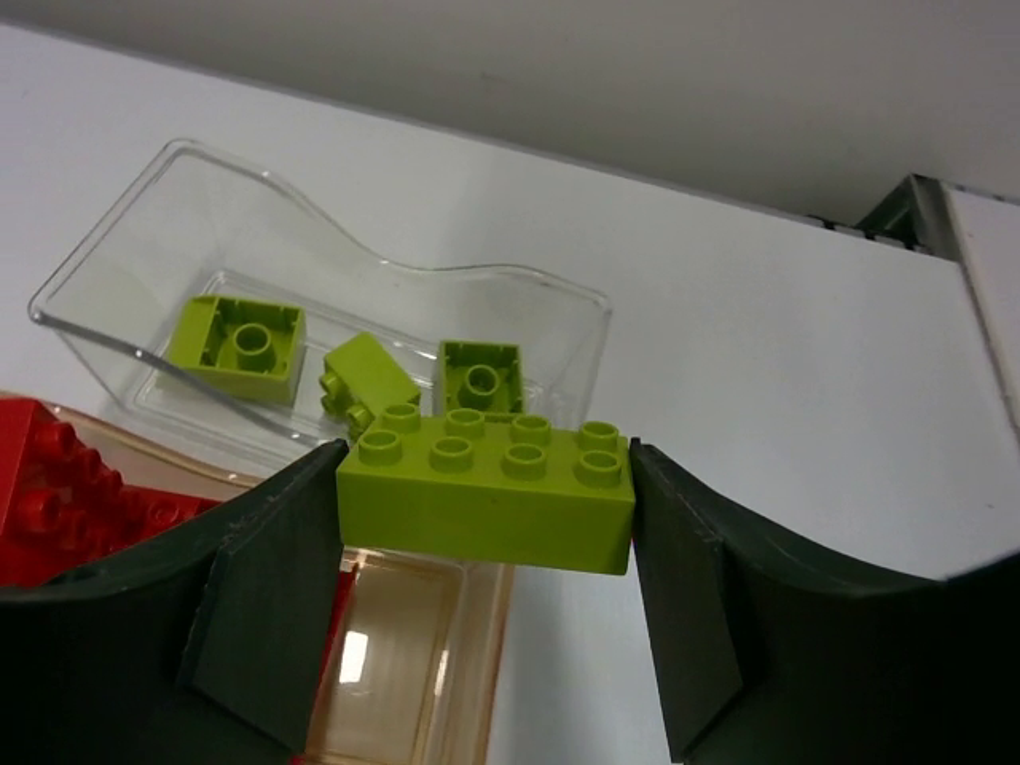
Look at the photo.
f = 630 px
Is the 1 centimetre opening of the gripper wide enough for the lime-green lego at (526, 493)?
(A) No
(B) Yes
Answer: A
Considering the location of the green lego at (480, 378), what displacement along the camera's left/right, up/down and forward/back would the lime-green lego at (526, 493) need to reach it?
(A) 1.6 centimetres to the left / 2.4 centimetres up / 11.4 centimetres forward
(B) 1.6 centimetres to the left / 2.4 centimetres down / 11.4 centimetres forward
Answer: A
